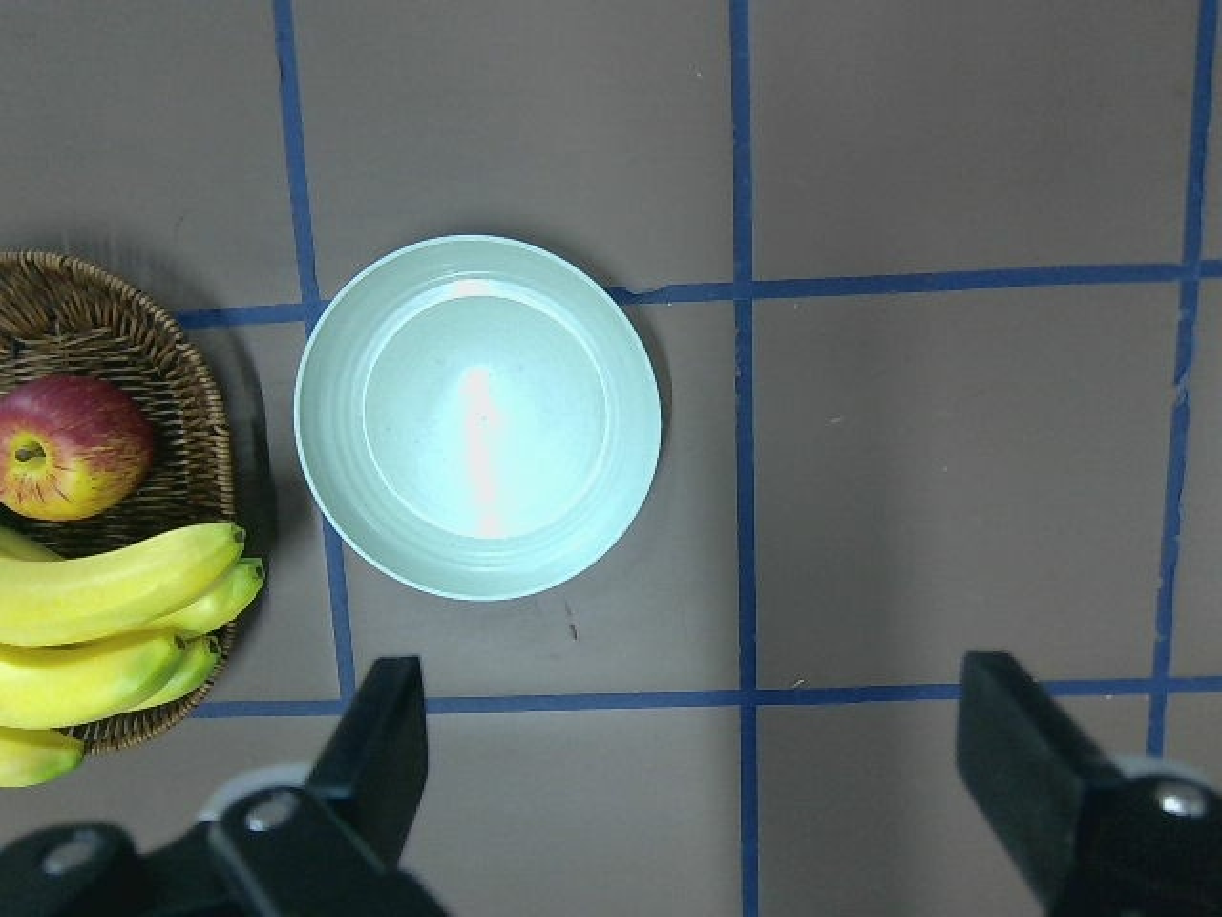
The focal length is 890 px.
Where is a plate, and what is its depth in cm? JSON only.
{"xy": [478, 411], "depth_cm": 49.5}
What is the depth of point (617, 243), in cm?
48.3
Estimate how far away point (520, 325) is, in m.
0.486
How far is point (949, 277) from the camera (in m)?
0.482
